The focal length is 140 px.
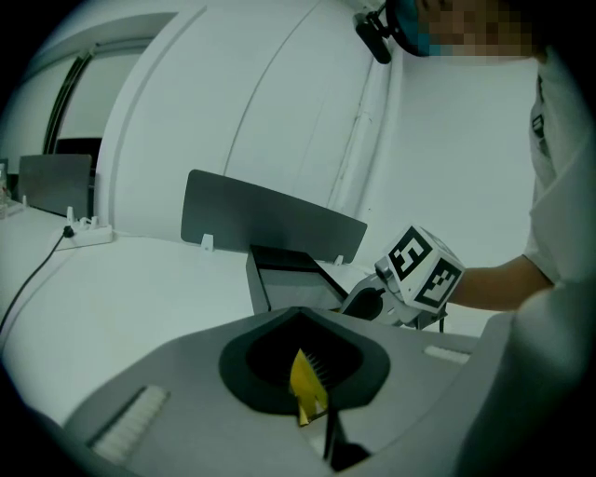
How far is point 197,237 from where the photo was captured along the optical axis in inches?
16.29

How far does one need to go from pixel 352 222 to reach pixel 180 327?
0.710 m

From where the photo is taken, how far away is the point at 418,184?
2.227 feet

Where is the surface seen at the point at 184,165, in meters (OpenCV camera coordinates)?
(-0.424, -0.270, 0.407)

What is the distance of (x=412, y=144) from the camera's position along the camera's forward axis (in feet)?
2.276

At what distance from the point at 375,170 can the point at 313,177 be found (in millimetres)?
390

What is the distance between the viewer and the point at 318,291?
1.069 ft

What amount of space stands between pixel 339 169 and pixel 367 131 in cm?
27.0

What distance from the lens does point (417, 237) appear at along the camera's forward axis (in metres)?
0.132

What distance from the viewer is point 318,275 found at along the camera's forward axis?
401 mm

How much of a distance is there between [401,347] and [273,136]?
2.214ft

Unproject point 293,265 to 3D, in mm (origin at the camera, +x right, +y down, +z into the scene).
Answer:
(-12, 78, 380)

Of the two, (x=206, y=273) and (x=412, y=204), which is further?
(x=412, y=204)

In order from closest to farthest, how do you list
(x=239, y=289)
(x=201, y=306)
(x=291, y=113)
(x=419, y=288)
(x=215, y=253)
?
1. (x=419, y=288)
2. (x=201, y=306)
3. (x=239, y=289)
4. (x=215, y=253)
5. (x=291, y=113)

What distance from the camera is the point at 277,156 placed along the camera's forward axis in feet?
1.787

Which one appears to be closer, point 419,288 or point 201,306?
point 419,288

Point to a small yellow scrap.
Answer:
(304, 384)

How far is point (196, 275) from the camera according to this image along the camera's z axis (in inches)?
12.06
